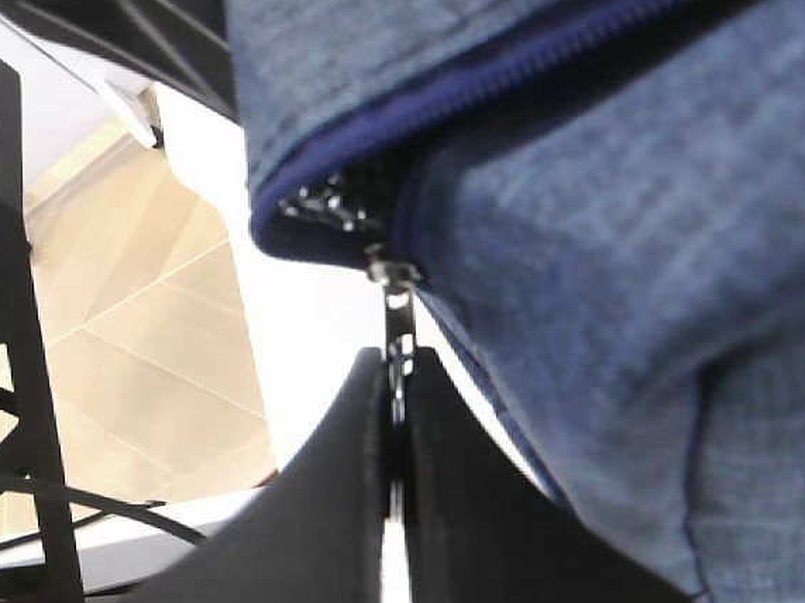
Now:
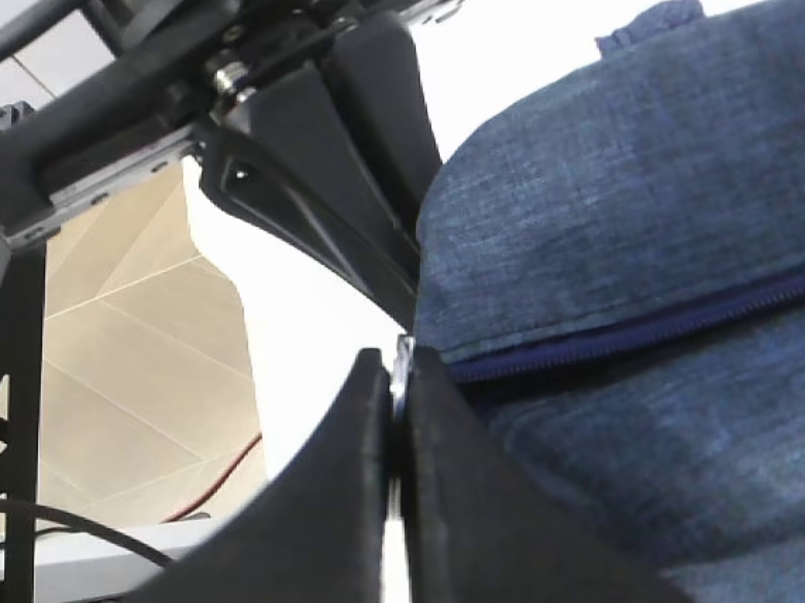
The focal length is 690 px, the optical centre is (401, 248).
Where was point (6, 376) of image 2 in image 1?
[2, 346]
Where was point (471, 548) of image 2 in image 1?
on the gripper
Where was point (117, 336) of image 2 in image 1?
[184, 315]
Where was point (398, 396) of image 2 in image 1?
moved
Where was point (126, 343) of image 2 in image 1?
[193, 321]
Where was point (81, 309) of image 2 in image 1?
[148, 293]
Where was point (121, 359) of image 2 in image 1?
[191, 338]
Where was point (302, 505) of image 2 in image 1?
on the gripper
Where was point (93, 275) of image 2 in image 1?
[156, 259]
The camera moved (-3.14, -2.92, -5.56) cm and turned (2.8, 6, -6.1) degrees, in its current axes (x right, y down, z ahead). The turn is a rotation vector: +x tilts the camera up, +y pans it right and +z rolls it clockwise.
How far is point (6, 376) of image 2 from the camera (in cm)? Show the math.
Same point in image 1: (2, 346)
Lens distortion: small
With the camera's turn undone = (2, 346) rotated by (-2.8, -6, 6.1) degrees = (-115, 338)
Shift in x = -115 - 6 = -121 px
Pixels from centre = -115 - 401 = -516 px
Depth = (focal length * move right - pixels from centre * move ahead) / shift = (690 * (-3.14) - (-516) * (-5.56)) / (-121) = (-2166.6 - 2868.96) / (-121) = -5035.56 / (-121) = 41.6 cm
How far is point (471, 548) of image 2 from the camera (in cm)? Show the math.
Same point in image 1: it moves with the camera, so can't triangulate
Depth: about 6.5 cm
